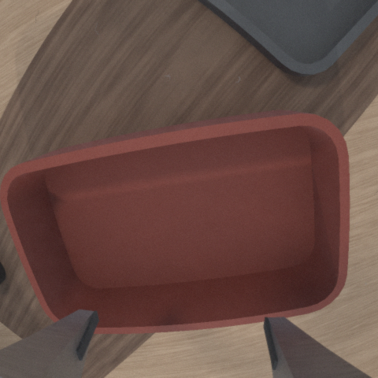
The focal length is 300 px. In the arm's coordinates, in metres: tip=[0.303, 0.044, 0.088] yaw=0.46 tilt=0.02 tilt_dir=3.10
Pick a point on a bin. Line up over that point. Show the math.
Bin: at (187, 223)
Spot straight below the gripper: (194, 215)
Error right in the image ≈ -0.006 m
Error up in the image ≈ -0.006 m
Image right, in the arm's axes = (cos(yaw), sin(yaw)) = (cos(0.46), sin(0.46)) = (0.896, 0.444)
Image up, in the arm's axes = (-sin(yaw), cos(yaw)) = (-0.444, 0.896)
Move = error right · image right + error up · image up = -0.006 · (0.896, 0.444) + (-0.006) · (-0.444, 0.896) = (-0.003, -0.008) m
Goal = tip + move = (0.303, 0.044) + (-0.003, -0.008) = (0.300, 0.036) m
Distance to move = √((-0.003)² + (-0.008)²) = 0.009 m
Lined up before the move (within 0.02 m)? 0.009 < 0.02, so yes
